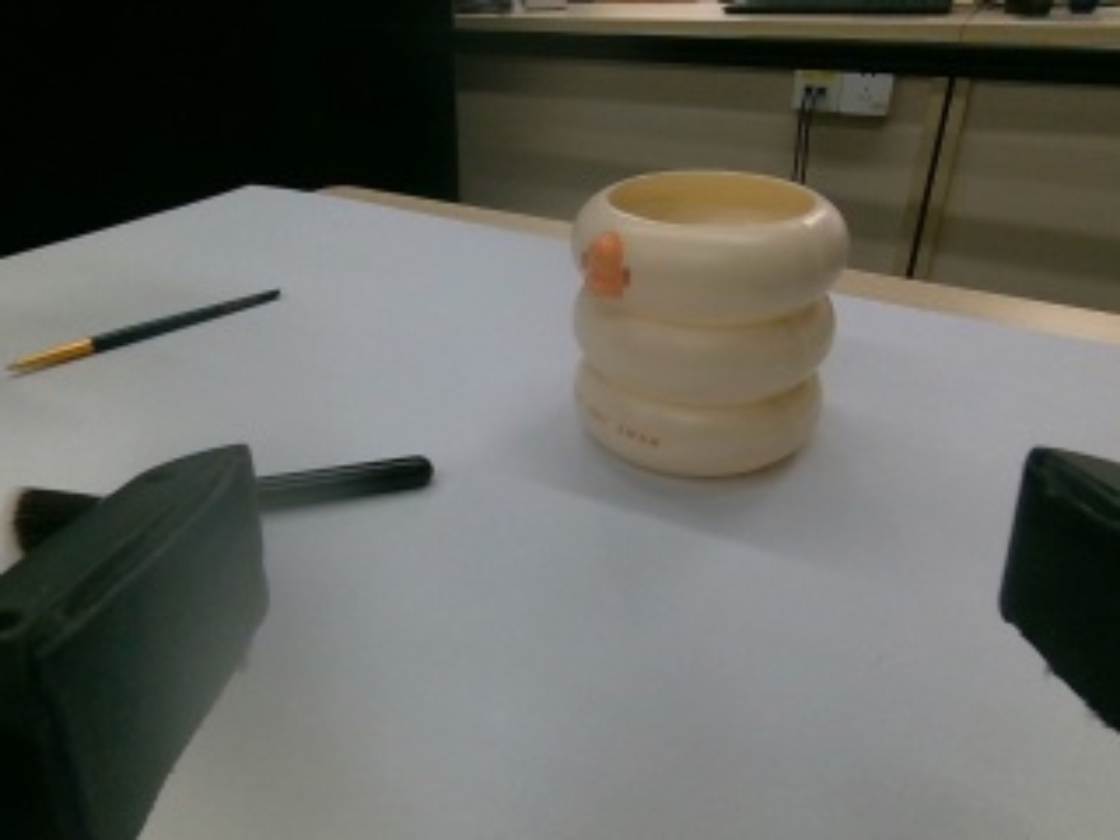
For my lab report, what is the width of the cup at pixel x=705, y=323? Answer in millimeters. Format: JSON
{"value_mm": 96}
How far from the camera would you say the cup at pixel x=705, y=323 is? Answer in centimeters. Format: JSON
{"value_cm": 26}
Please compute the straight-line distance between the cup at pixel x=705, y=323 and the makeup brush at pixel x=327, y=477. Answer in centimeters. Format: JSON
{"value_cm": 15}
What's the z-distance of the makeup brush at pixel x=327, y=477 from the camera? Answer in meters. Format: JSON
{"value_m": 0.29}
